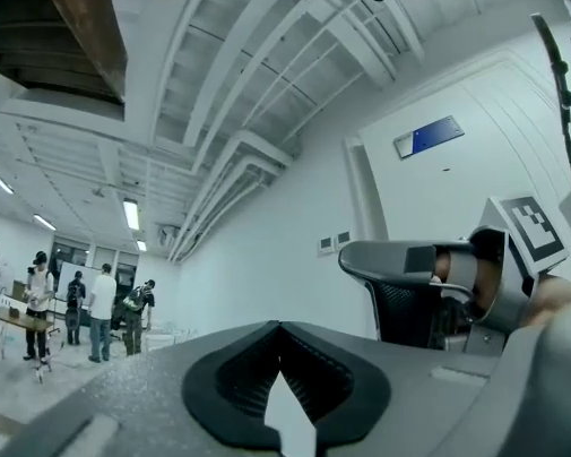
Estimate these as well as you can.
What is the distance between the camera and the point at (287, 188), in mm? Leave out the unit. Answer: 1286
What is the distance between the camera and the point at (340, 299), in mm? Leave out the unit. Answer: 716
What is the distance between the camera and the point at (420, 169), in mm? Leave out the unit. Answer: 538
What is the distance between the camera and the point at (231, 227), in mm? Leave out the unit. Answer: 2010
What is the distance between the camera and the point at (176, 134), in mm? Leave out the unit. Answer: 1216
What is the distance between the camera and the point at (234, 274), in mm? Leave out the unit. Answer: 1627
